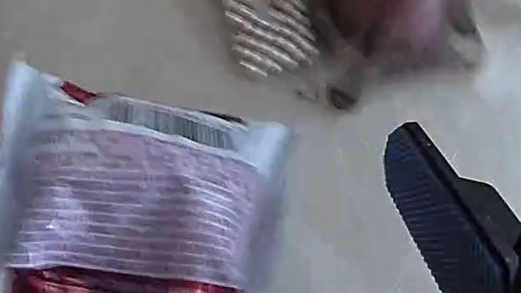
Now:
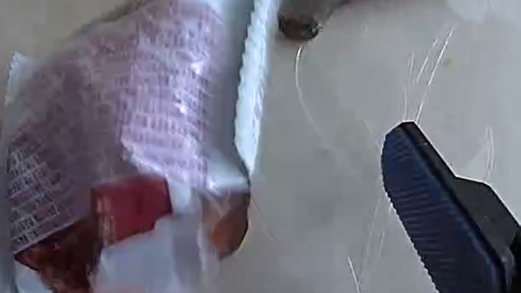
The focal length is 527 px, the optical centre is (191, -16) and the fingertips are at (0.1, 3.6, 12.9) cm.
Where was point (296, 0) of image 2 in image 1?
[343, 73]
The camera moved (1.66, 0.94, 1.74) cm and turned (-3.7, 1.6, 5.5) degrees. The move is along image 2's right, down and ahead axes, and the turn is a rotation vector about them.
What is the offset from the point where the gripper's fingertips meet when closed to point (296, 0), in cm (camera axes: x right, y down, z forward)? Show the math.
Match in image 1: (343, 73)
Lens distortion: too large to triangulate
Depth ≈ 14.3 cm
Right of the camera = (x − centre x) × depth / focal length = (296 − 191) × 14.3 / 527 = 2.8 cm
Down from the camera = (y − centre y) × depth / focal length = (0 − (-16)) × 14.3 / 527 = 0.4 cm
Offset = (right, down, depth) − fingertips = (2.8, 0.4, 14.3) − (0.1, 3.6, 12.9) = (2.7, -3.2, 1.4) cm
If I closed now, would that point be between the fingertips? no
